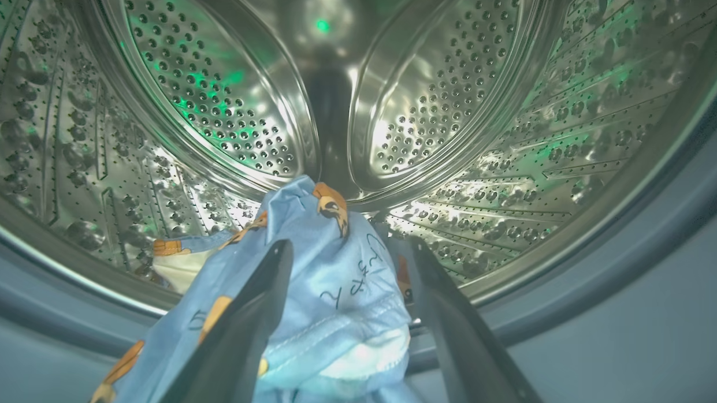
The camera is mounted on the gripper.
The point at (279, 15) appears at a camera distance of 305 mm.
In camera coordinates, the point at (591, 254) has a depth of 119 mm.
Along the camera's viewing axis, the point at (383, 41) is 324 mm out.
